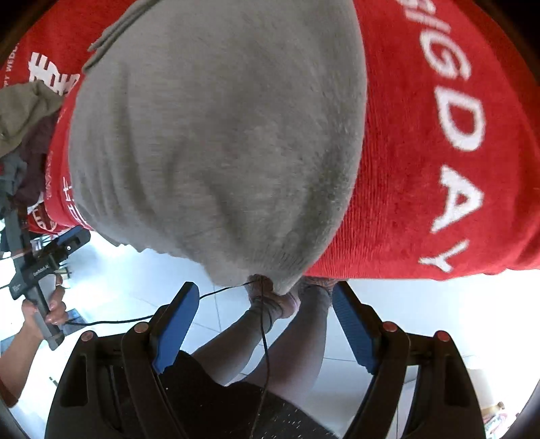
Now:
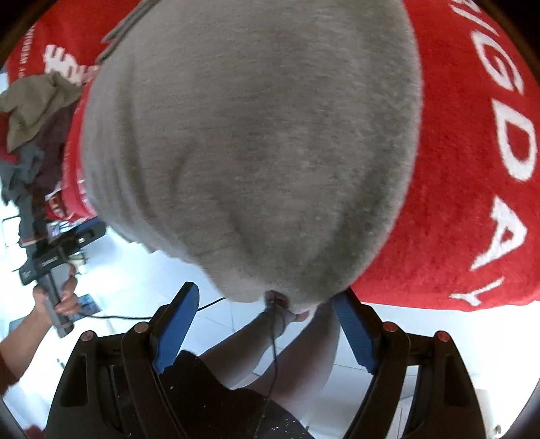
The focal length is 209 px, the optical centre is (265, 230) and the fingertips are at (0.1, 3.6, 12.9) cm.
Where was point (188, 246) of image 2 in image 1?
[182, 230]
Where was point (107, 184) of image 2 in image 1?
[99, 186]
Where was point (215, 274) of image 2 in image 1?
[206, 256]
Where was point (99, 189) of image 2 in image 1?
[89, 192]
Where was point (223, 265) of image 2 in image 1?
[213, 247]
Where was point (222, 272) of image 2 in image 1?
[212, 253]
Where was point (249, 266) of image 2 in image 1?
[235, 245]
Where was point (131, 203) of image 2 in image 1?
[124, 201]
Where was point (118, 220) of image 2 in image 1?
[109, 220]
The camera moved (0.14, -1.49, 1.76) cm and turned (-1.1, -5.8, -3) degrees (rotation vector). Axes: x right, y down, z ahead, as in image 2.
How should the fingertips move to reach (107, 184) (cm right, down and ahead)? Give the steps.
Match in image 1: (99, 186)
Lens distortion: too large to triangulate
Depth by eye ~ 17.3 cm
Right of the camera ~ -17.0 cm
Down from the camera ~ -4.9 cm
Offset = (right, down, depth) - fingertips = (-17.0, -4.9, 17.3) - (0.1, 3.6, 12.9) = (-17.1, -8.5, 4.4) cm
Would closing now pinch that exact spot? no
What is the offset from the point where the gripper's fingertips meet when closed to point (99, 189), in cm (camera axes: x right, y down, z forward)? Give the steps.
Match in image 1: (89, 192)
Lens distortion: too large to triangulate
Depth by eye ~ 19.7 cm
Right of the camera ~ -21.0 cm
Down from the camera ~ -5.2 cm
Offset = (right, down, depth) - fingertips = (-21.0, -5.2, 19.7) - (0.1, 3.6, 12.9) = (-21.1, -8.8, 6.8) cm
Would closing now pinch that exact spot? no
